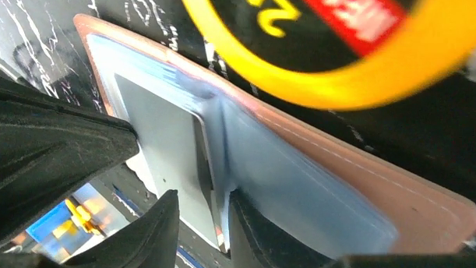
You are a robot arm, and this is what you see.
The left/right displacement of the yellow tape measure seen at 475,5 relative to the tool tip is 3 cm to the right.
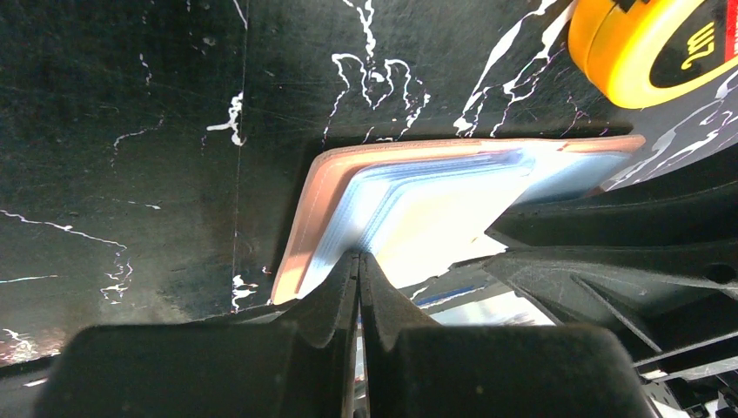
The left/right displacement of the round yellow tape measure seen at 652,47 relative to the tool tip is 6 cm to the right.
